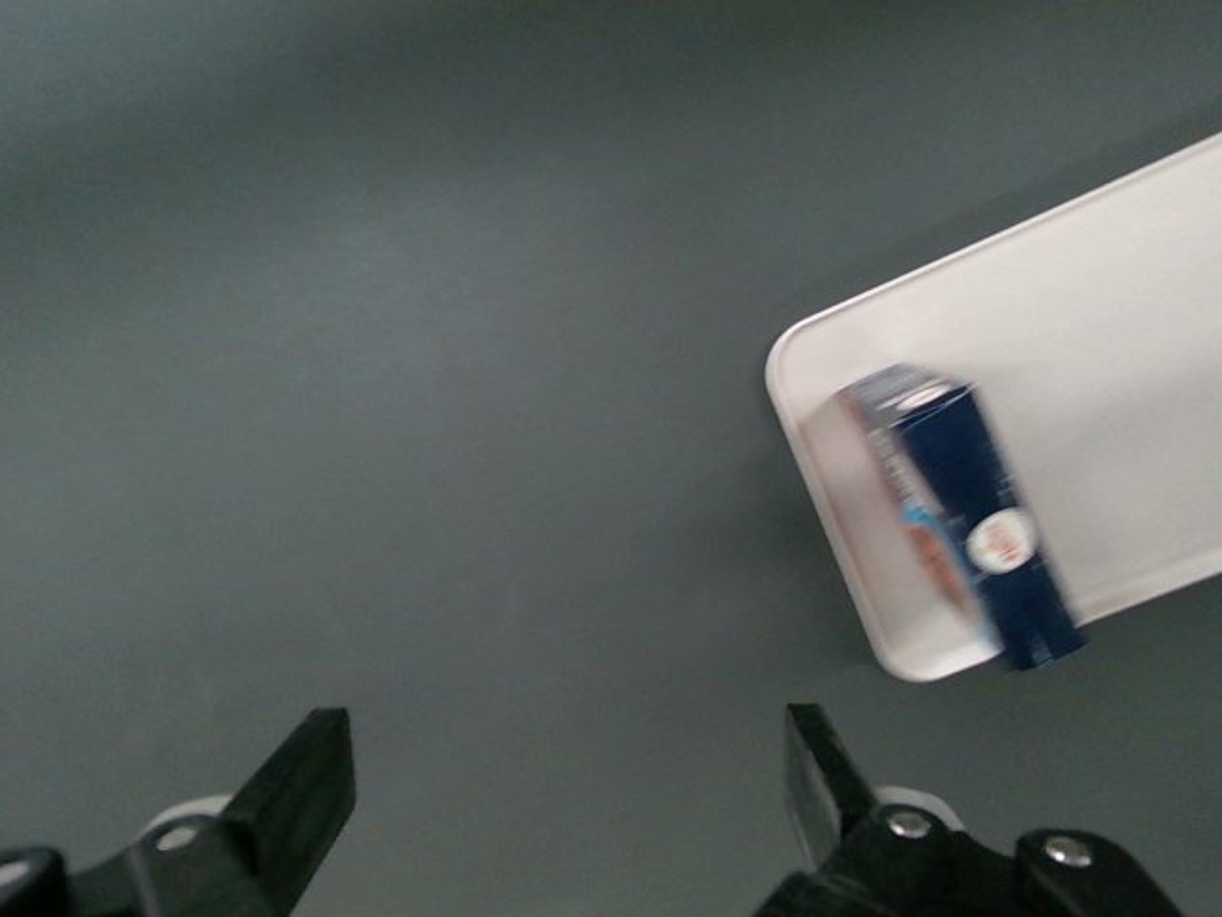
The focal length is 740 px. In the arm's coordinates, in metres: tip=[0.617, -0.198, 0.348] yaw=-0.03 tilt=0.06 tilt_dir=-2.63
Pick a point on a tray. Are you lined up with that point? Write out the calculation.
Tray: at (1127, 363)
Where the gripper would land: (619, 456)
Gap right in the picture ≈ 0.307 m
Gap up in the picture ≈ 0.055 m
Picture right, in the arm's axes = (cos(yaw), sin(yaw)) = (cos(-0.03), sin(-0.03)) = (1.000, -0.030)
Picture up, in the arm's axes = (-sin(yaw), cos(yaw)) = (0.030, 1.000)
Move = gap right * picture right + gap up * picture up = 0.307 * (1.000, -0.030) + 0.055 * (0.030, 1.000) = (0.309, 0.046) m
New position = tip + move = (0.617, -0.198) + (0.309, 0.046) = (0.926, -0.152) m
Distance to move = sqrt(0.309^2 + 0.046^2) = 0.312 m
Lined up (within 0.02 m)? 0.312 >= 0.02, so no
